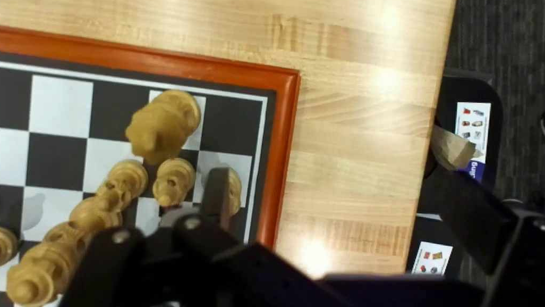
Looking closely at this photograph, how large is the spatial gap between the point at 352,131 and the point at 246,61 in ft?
0.345

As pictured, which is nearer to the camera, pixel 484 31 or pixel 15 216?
pixel 15 216

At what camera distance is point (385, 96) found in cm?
32.6

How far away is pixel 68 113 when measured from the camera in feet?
0.892

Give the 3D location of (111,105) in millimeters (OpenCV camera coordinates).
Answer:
(-115, -34, 275)

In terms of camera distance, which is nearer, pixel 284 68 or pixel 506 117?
pixel 284 68

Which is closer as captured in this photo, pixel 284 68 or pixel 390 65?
pixel 284 68

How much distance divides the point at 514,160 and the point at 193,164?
1.654 m

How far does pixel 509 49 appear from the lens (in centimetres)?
150.3

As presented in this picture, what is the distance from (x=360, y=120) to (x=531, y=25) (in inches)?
61.38

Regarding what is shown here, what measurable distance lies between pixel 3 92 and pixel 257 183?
188 mm

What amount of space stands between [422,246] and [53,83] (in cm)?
84.7

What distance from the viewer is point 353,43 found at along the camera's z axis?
31.5 cm

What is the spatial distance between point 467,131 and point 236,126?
76.9cm

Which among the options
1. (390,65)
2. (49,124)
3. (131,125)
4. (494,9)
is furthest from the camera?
(494,9)

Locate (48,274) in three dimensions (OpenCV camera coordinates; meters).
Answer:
(-0.108, 0.058, 0.187)

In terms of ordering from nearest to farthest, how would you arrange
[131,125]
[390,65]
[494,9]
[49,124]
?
1. [131,125]
2. [49,124]
3. [390,65]
4. [494,9]

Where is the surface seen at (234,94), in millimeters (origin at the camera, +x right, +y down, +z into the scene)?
(-28, -43, 287)

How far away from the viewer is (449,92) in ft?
2.877

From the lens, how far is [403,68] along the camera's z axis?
0.325 metres

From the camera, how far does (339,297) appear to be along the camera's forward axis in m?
0.079

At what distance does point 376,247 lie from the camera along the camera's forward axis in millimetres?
344

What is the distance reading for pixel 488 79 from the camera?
1504mm
